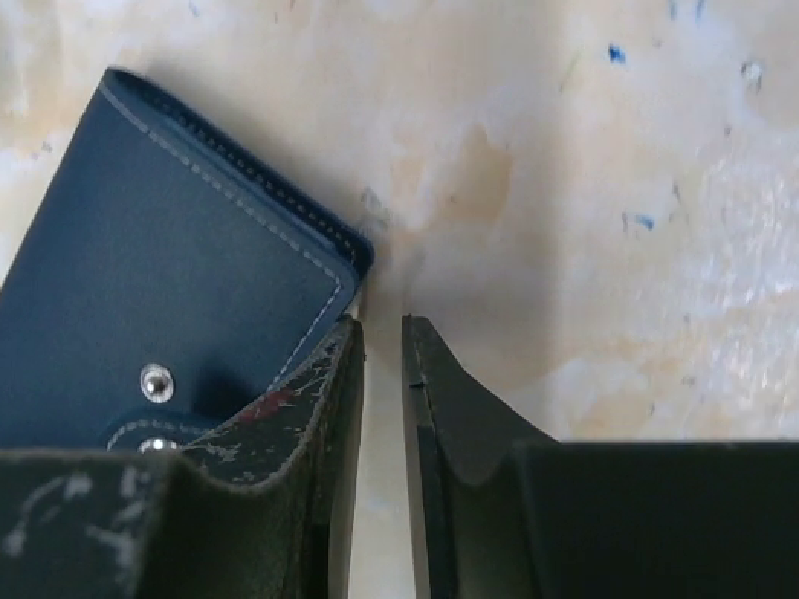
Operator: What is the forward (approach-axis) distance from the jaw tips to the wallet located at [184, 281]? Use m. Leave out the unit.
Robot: 0.009
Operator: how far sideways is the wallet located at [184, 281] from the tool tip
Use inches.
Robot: left by 1.8
